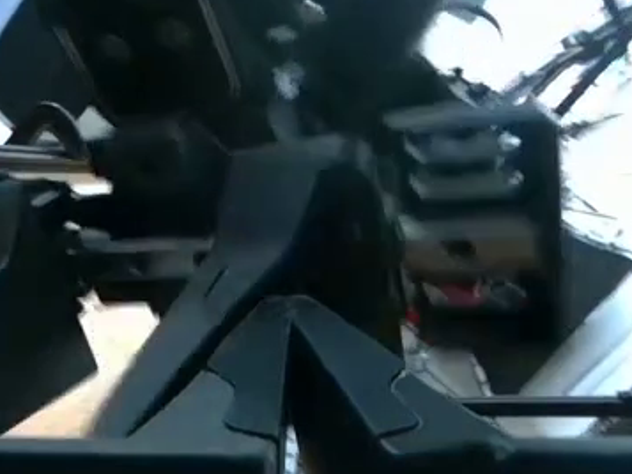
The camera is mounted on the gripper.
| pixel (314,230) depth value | 4.9 inches. |
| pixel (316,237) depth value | 5.0 inches. |
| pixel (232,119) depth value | 6.2 inches. |
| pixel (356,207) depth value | 5.2 inches. |
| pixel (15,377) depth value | 5.3 inches. |
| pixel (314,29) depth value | 7.4 inches. |
